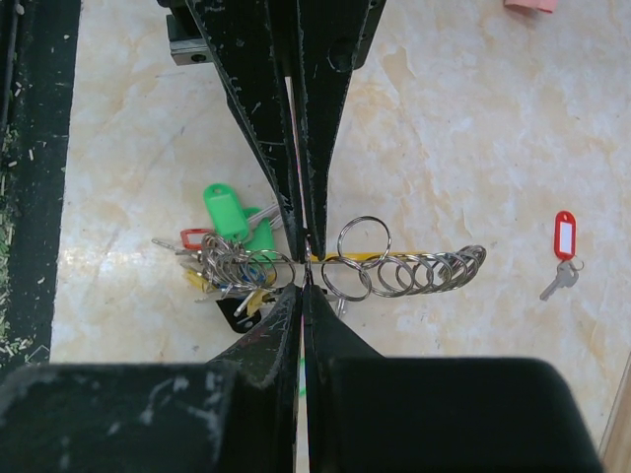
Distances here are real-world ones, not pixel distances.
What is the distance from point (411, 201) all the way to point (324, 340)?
0.825 feet

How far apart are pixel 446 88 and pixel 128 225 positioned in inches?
11.35

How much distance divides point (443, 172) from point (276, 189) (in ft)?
0.791

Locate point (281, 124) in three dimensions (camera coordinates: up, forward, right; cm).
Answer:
(3.5, 11.8, -1.0)

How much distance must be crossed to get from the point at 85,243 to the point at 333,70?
211 mm

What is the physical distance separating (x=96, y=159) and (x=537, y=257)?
37.4cm

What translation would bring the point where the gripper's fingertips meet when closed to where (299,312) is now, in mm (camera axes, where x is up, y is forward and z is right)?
(-1, -35, -1)

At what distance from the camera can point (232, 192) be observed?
0.268 meters

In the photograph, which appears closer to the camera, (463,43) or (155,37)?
(155,37)

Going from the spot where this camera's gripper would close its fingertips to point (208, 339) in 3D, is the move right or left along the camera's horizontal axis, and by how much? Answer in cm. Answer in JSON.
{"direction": "left", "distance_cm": 6.9}

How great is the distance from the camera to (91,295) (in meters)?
0.243

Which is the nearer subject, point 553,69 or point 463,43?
point 463,43

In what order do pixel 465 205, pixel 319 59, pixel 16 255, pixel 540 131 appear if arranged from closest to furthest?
pixel 319 59 < pixel 16 255 < pixel 465 205 < pixel 540 131

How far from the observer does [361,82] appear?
1.051ft

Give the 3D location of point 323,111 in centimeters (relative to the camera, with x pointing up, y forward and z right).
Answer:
(3.9, 11.7, 0.3)

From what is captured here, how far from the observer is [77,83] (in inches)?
9.99

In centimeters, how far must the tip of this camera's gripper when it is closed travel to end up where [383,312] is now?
16.8

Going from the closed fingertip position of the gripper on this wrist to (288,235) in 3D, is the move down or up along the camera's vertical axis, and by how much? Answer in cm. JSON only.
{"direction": "up", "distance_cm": 2.2}

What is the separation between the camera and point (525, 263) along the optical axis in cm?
35.3

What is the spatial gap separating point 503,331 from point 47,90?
39.9 centimetres

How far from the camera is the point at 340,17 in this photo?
9.8cm

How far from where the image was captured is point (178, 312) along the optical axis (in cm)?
25.7

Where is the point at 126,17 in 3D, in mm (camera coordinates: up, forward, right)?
(157, 269, -133)

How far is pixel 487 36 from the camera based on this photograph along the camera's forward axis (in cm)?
36.9

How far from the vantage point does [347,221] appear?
303 mm

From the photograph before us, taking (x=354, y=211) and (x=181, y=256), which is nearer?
(x=181, y=256)

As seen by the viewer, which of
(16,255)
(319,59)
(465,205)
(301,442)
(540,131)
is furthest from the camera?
(540,131)
